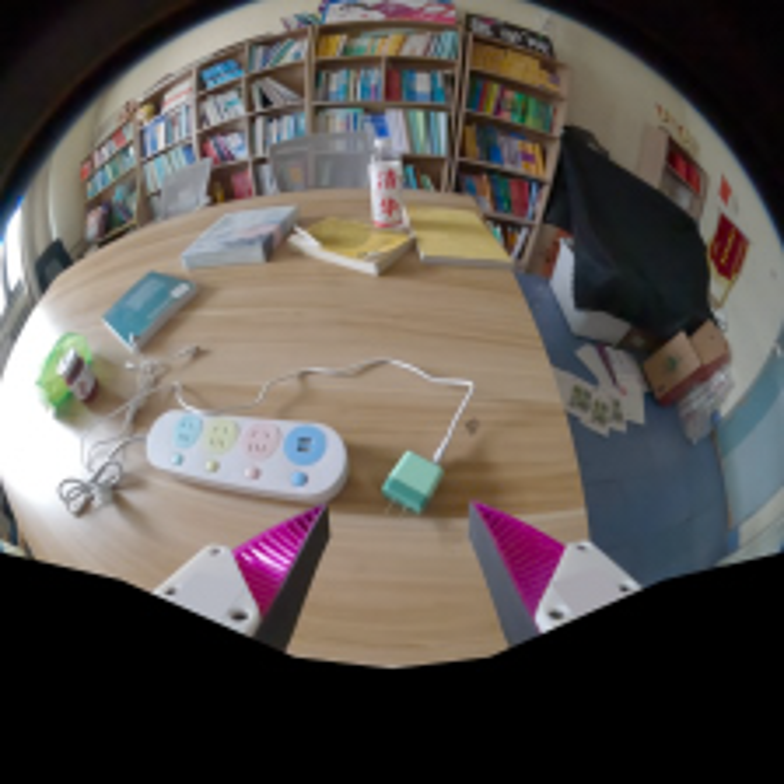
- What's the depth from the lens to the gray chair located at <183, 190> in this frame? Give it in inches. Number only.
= 49.5
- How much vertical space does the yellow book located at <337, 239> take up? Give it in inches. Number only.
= 1.4
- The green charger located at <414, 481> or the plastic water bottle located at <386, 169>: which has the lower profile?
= green charger
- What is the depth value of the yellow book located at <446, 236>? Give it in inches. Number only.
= 22.0
